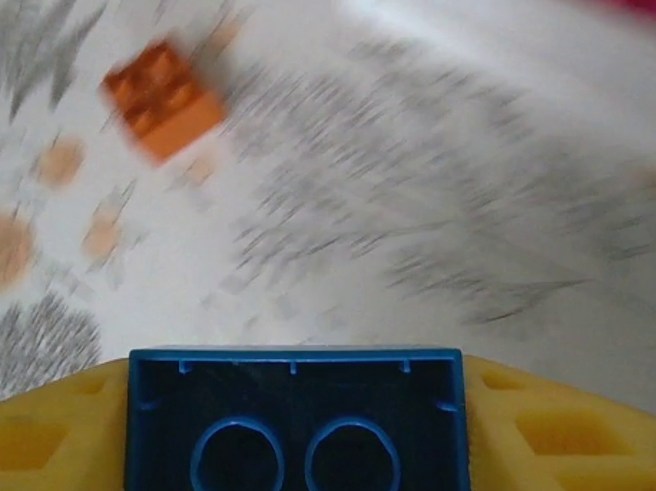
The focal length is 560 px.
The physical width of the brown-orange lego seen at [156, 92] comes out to 1 inch.
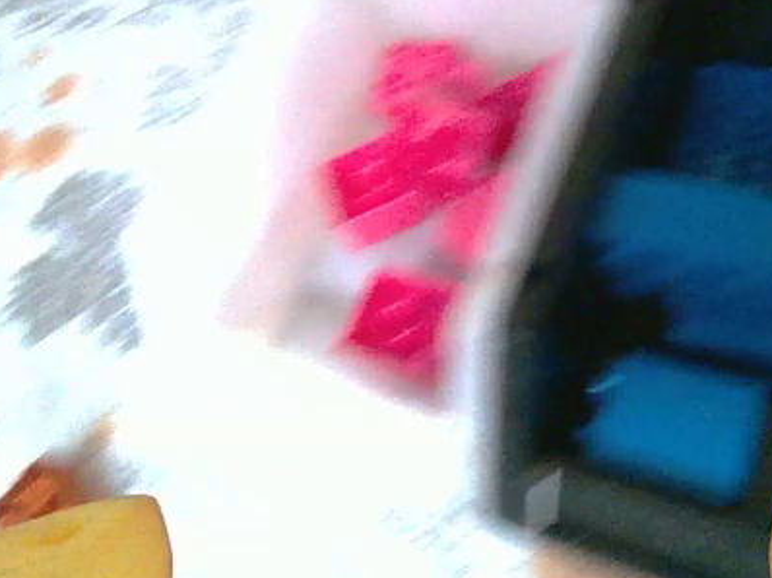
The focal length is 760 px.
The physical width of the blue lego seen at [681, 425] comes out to 2 inches.
